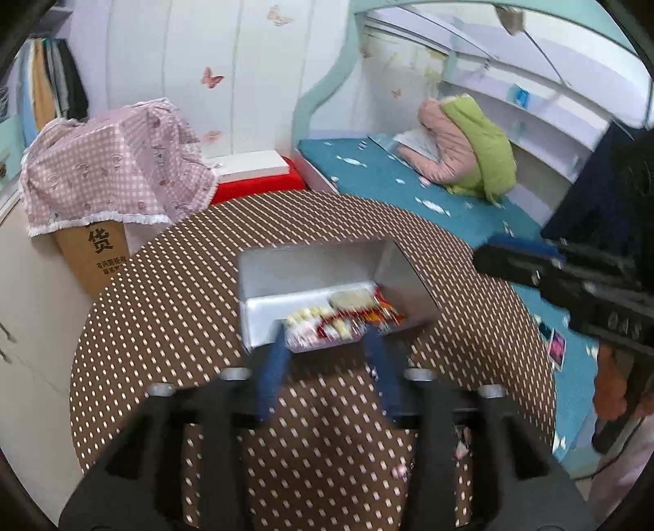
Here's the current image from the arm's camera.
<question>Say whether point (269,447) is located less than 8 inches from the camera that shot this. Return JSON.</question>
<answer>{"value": true}</answer>
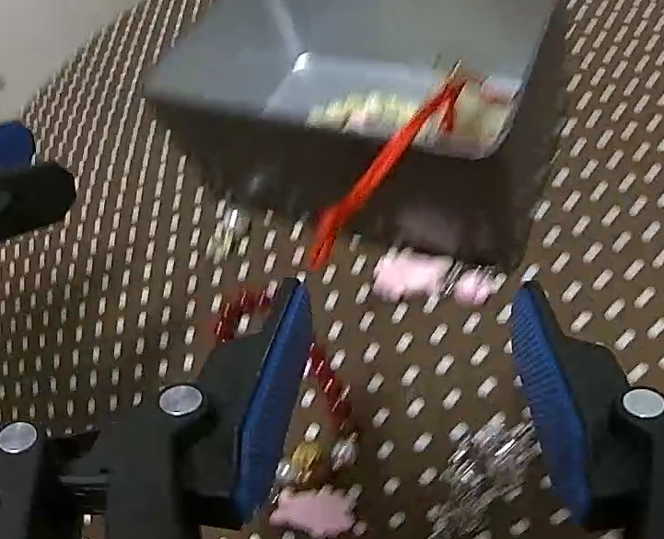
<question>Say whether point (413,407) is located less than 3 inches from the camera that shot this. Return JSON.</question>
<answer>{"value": false}</answer>
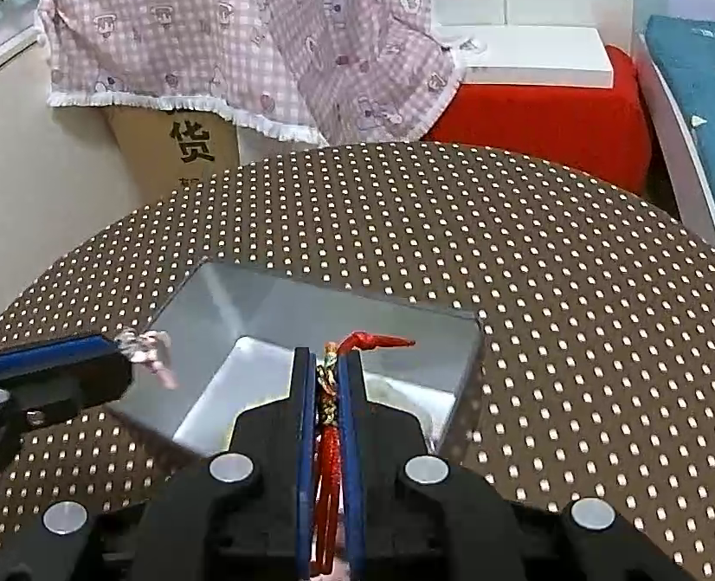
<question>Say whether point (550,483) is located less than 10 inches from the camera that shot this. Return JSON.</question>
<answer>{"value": true}</answer>
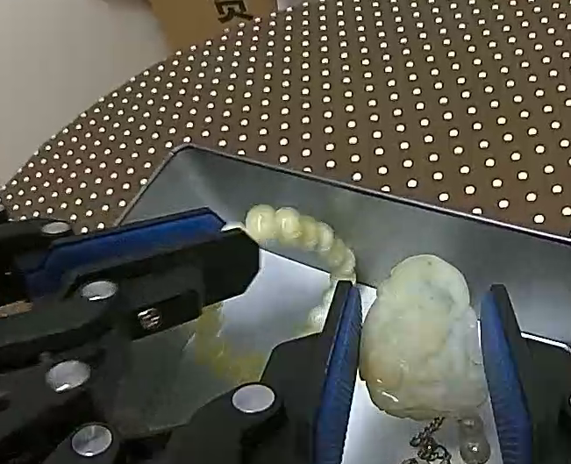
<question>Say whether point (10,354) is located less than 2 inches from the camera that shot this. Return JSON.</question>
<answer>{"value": false}</answer>
